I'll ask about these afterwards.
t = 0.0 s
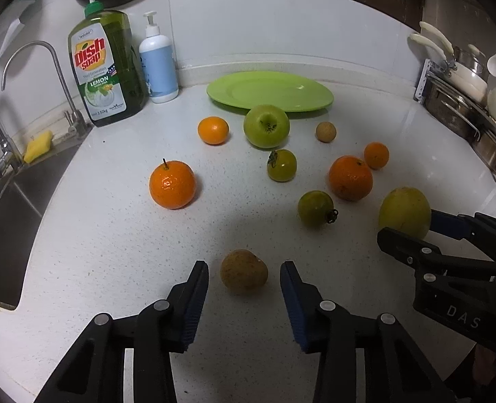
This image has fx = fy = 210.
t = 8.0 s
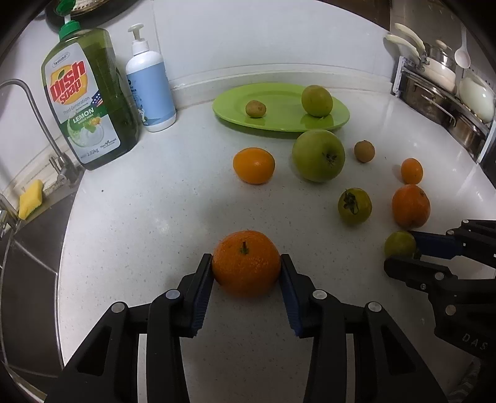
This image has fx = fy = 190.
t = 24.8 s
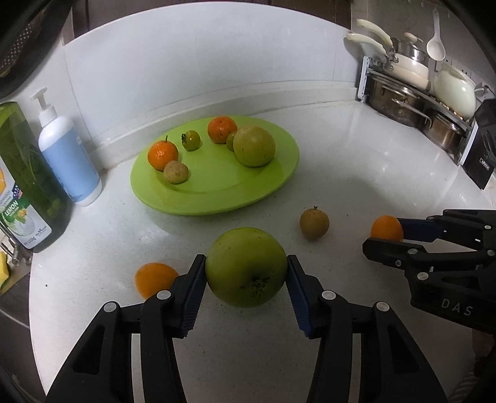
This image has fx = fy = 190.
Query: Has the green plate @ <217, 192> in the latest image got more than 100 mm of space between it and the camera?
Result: Yep
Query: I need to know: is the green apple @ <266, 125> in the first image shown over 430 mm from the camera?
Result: Nope
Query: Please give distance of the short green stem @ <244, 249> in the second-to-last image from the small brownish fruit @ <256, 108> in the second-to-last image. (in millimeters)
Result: ~215 mm
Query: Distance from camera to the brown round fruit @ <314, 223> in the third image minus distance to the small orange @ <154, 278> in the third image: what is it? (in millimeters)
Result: ~33 mm
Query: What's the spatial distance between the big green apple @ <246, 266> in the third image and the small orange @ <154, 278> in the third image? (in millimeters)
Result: ~71 mm
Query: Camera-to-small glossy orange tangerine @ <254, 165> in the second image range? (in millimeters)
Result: ~159 mm
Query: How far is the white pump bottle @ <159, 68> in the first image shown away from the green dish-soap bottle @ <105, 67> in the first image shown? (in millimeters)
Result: ~98 mm
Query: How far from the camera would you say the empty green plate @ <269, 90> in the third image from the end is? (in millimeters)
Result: ~350 mm
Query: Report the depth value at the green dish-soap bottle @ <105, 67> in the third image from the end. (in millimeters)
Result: ~228 mm
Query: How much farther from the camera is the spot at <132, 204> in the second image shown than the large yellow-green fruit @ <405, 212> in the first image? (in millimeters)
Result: 48 mm
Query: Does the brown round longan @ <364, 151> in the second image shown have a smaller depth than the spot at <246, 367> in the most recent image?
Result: Nope
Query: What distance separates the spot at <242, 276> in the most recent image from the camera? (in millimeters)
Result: ~92 mm
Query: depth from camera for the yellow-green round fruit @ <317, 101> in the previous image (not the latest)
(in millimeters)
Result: ~227 mm
